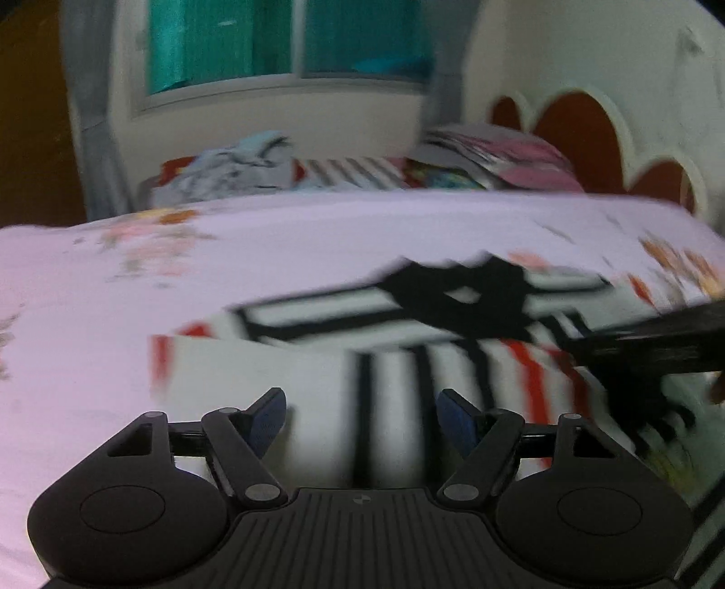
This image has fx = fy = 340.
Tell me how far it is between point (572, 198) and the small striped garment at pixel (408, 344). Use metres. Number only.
0.576
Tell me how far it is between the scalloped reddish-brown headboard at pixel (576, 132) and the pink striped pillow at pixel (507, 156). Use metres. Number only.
0.611
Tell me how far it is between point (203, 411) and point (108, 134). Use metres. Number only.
1.777
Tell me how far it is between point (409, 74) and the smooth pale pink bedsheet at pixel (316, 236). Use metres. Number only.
1.809
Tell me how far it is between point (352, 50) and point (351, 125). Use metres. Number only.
0.451
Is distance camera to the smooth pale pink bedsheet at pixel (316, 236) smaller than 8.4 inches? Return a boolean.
False
